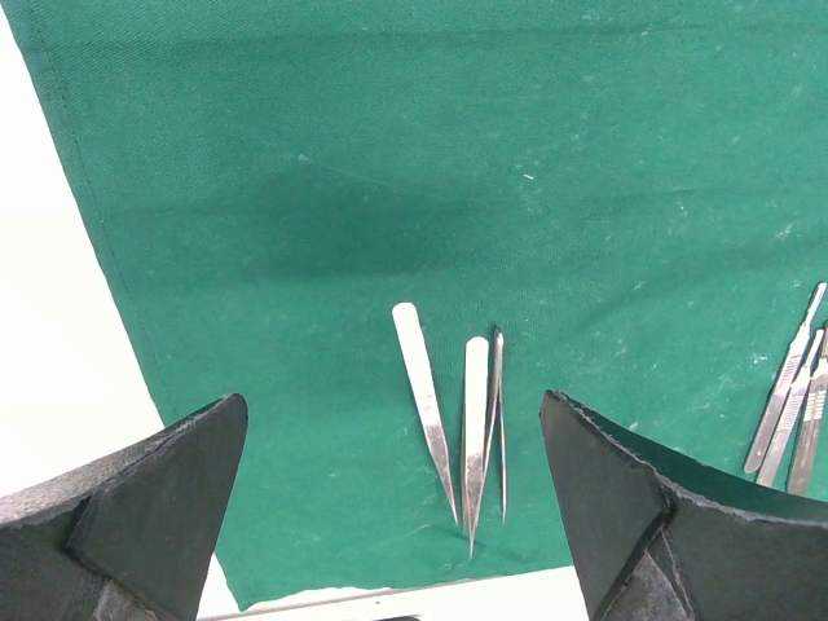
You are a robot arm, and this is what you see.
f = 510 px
Moving straight along its axis, the tool tip reaches the level of the cloth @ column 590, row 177 after 8.7 centimeters.
Measured sideways from the fingers, the position of the cloth is 7.3 centimeters to the right.
